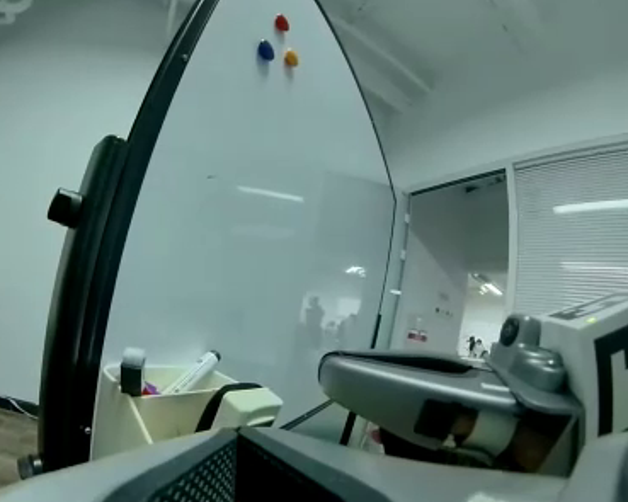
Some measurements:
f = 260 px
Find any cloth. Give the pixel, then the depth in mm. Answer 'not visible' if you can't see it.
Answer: not visible
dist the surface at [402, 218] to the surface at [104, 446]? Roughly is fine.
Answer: 2654 mm
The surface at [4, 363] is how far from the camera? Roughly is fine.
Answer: 688 mm
